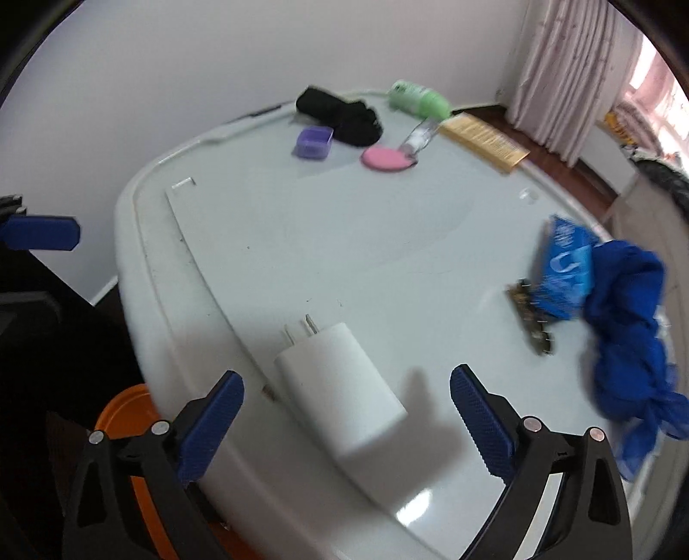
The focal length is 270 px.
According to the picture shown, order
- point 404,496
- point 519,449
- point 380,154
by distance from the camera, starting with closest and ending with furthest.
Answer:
point 519,449
point 404,496
point 380,154

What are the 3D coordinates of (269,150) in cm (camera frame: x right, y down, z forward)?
(-8.2, -15.6, 23.9)

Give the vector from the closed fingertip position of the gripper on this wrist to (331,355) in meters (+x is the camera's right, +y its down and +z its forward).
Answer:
(-0.008, -0.012, -0.012)

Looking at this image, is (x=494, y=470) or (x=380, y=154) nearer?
(x=494, y=470)

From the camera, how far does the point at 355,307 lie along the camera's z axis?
0.514 feet

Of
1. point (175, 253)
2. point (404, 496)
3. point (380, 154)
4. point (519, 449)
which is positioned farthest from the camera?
point (380, 154)

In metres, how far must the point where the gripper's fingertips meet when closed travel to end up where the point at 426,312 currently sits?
0.063

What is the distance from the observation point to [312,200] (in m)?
0.202

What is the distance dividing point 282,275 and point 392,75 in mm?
879

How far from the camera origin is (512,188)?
9.22 inches

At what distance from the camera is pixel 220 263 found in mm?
166

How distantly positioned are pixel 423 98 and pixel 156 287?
0.365 m

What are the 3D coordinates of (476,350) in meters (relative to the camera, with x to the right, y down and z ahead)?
(0.079, 0.032, 0.148)

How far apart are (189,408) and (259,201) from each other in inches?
6.75

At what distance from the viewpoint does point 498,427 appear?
0.067m

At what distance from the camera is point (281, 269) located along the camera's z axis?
167 mm

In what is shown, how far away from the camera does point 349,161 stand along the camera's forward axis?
0.234 m

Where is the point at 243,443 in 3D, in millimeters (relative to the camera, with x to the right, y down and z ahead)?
(-53, 74, 114)

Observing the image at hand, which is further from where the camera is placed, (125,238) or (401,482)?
(125,238)

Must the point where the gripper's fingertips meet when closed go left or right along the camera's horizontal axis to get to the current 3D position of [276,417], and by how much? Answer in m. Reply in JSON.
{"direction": "left", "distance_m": 0.037}

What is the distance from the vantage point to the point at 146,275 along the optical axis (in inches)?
6.13

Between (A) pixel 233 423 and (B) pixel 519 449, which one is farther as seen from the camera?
(A) pixel 233 423

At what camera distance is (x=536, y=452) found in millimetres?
50

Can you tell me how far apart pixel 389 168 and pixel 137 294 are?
0.238 metres

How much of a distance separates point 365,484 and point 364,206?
0.190m

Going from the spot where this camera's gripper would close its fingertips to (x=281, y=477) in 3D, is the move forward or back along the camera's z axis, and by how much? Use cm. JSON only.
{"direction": "back", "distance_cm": 2.2}
